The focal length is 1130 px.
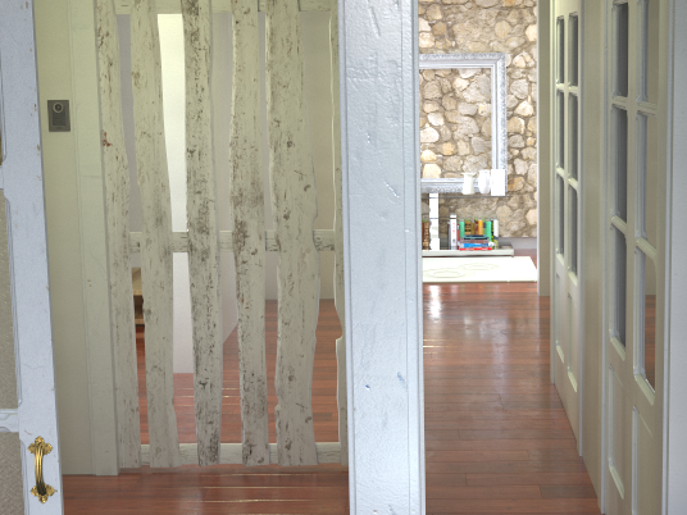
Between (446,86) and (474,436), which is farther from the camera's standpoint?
(446,86)

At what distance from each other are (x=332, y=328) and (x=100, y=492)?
2.93m

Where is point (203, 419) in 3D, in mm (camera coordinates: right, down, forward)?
(-610, 705, 5031)

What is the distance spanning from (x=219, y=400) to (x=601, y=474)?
1668mm

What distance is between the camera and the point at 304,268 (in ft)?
16.0

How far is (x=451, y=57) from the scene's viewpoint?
1007 cm

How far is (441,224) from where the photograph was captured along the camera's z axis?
10.4 meters

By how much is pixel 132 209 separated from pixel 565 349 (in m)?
4.02

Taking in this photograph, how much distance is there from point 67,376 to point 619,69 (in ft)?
8.77

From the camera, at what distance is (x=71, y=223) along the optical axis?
4886 mm

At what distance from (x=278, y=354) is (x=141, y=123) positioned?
115 cm

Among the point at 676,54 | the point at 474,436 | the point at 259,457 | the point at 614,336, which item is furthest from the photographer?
the point at 474,436

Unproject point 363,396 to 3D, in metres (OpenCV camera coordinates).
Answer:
(0.04, 0.24, 1.97)

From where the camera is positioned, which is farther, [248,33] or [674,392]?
[248,33]

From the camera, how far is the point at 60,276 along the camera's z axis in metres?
4.93

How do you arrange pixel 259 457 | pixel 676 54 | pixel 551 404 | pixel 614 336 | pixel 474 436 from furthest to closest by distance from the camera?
1. pixel 551 404
2. pixel 474 436
3. pixel 259 457
4. pixel 614 336
5. pixel 676 54

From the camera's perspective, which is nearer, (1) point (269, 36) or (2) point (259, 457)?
(1) point (269, 36)

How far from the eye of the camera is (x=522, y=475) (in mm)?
4872

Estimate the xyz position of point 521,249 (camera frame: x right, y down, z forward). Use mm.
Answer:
(1638, -77, 10403)

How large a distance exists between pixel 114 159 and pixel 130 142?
364 centimetres

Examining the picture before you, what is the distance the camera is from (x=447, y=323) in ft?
25.0

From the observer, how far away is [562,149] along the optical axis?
587 cm

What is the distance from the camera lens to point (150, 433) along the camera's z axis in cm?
506
